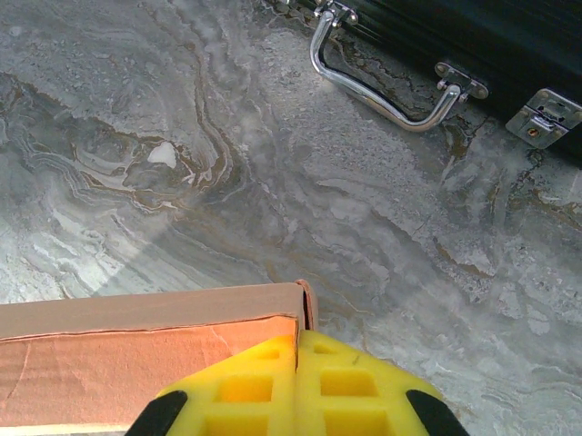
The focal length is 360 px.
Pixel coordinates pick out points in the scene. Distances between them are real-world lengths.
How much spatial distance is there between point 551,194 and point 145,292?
0.861 feet

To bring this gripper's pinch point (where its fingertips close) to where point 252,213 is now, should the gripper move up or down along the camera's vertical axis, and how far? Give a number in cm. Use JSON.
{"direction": "up", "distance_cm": 3.8}

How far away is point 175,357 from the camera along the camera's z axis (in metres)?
0.107

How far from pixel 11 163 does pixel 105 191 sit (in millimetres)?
79

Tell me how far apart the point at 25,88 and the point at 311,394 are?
32.5cm

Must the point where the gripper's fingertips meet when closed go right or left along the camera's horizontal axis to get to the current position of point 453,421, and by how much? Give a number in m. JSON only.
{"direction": "right", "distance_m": 0.024}

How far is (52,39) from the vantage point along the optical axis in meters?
0.283

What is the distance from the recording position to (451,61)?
208mm

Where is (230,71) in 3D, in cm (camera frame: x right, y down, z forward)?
(-4.6, -10.9, 26.1)

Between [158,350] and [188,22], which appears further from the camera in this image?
[188,22]

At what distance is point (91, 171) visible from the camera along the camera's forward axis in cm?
24.9

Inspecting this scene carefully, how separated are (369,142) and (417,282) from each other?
0.316 feet

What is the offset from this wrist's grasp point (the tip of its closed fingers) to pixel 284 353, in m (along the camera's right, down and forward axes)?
(-0.003, -0.005, -0.015)

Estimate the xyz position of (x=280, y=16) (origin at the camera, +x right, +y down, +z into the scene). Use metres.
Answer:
(-0.009, -0.155, 0.271)

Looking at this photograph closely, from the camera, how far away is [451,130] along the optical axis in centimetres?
23.5

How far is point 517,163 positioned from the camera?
22.6 cm

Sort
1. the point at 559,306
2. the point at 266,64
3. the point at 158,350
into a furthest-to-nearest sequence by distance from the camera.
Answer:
the point at 266,64
the point at 559,306
the point at 158,350

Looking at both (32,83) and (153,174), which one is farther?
(32,83)

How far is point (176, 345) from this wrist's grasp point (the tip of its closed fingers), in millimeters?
38

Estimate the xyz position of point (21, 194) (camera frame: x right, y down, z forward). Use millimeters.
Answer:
(-191, -17, 248)

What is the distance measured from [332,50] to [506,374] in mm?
237

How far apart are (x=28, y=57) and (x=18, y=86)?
2.7 cm

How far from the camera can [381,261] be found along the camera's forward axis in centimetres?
21.6

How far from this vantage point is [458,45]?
19.8 centimetres

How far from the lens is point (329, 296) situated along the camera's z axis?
0.213 metres

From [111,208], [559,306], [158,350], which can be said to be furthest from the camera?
[111,208]

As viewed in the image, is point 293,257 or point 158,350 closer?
point 158,350
